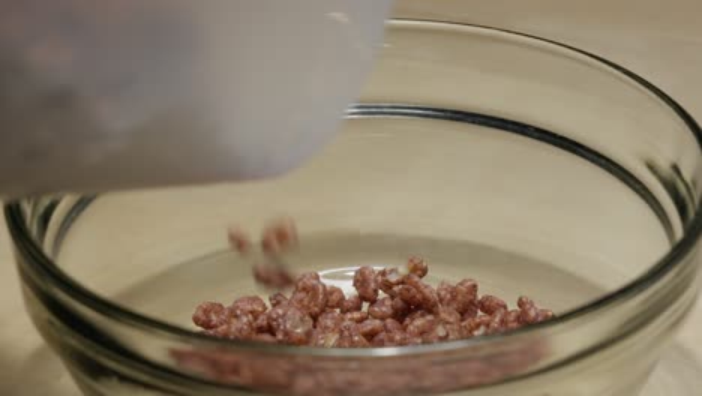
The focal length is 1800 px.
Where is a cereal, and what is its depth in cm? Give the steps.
Position in the image: (369, 312)
Opposite edges: (192, 315), (552, 312)
Size in the image = √((552 - 192)² + (315 - 312)²) = 360 px
Real size ≈ 10.0 cm
Distance = focal length · real size / size in the image = 1800 · 10.0 / 360 = 50.0 cm
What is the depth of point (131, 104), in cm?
37.8
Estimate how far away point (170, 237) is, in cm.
51.9
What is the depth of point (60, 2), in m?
0.364
